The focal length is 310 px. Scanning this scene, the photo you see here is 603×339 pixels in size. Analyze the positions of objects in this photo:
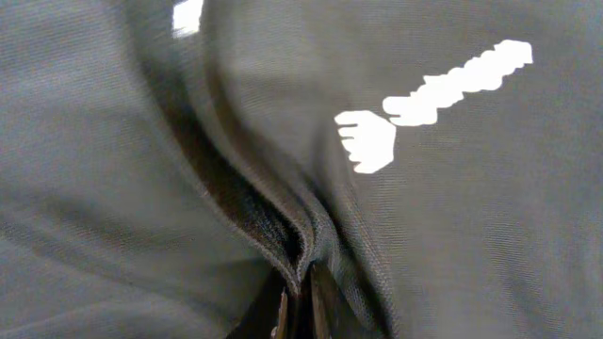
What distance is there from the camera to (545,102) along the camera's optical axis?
0.127 m

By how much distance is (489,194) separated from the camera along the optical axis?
12.2 cm

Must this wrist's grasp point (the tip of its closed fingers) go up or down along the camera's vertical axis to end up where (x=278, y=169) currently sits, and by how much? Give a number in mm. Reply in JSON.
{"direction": "up", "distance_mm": 34}

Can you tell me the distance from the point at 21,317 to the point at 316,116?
4.47 inches

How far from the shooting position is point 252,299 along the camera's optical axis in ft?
0.343

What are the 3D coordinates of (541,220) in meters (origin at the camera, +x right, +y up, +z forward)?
(0.101, -0.022, 0.126)

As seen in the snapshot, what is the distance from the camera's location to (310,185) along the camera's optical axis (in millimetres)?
110

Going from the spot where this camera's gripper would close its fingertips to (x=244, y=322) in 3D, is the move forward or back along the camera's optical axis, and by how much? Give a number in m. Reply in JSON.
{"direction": "back", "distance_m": 0.036}

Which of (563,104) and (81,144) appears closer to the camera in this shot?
(81,144)

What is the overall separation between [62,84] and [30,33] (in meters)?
0.018

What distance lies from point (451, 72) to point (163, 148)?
0.110m

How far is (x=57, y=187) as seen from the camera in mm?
94

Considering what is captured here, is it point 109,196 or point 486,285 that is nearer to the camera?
point 109,196

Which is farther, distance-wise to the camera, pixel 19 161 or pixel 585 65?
pixel 585 65

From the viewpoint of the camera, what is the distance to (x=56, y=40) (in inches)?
3.70

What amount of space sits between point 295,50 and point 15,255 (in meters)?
0.110

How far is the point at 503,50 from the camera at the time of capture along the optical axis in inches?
4.81

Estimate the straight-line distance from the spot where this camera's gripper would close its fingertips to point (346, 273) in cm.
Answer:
2.4

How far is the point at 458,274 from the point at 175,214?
0.108 metres

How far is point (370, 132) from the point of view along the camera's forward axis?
4.49 inches

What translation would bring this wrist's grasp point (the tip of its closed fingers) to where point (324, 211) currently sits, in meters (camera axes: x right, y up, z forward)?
(0.009, 0.019, 0.014)

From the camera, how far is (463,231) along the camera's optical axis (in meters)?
0.120

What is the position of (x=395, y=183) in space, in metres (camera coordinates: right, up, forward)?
(0.037, -0.006, 0.116)

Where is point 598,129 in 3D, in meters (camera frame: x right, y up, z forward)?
(0.130, 0.017, 0.131)

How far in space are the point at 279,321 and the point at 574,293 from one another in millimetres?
139
